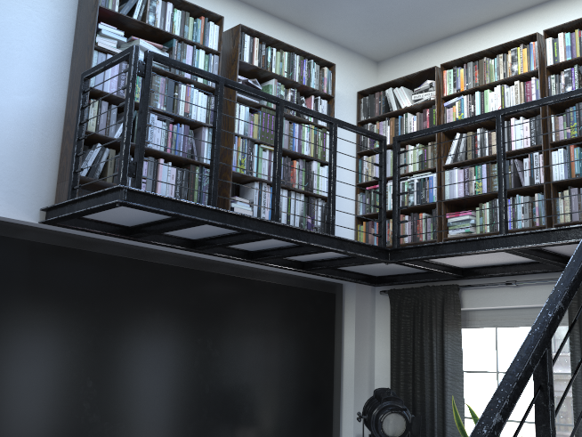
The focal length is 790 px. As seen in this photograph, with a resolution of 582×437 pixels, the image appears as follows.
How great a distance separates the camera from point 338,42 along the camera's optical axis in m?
6.99

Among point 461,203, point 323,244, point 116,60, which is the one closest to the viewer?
point 116,60

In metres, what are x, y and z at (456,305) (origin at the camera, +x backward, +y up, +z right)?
(-6.21, -0.66, 1.27)

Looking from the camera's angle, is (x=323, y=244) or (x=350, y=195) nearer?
(x=323, y=244)

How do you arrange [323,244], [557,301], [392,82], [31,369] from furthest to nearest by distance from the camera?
[392,82]
[323,244]
[31,369]
[557,301]

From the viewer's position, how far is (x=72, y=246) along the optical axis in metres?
5.10

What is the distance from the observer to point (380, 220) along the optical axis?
5692 millimetres

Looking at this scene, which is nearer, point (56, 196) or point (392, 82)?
point (56, 196)

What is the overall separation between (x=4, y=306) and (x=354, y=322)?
3029mm

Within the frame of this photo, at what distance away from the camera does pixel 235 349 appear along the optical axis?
19.5 feet

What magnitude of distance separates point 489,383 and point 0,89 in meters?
4.12

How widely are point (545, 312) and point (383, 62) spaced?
585cm

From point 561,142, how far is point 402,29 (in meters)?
1.79

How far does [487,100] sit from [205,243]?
2.43 meters

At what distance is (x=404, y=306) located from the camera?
654 cm

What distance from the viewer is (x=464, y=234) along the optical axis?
606 cm

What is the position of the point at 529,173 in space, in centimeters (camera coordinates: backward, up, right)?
(-575, 33, 169)

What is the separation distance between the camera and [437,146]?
20.9ft

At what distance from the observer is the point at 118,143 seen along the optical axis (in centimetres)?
504

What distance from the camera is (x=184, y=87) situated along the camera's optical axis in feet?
17.8

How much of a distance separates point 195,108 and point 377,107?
80.8 inches

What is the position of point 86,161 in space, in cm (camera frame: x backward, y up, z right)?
(-483, 35, -127)

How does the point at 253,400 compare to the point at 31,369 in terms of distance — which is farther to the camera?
the point at 253,400
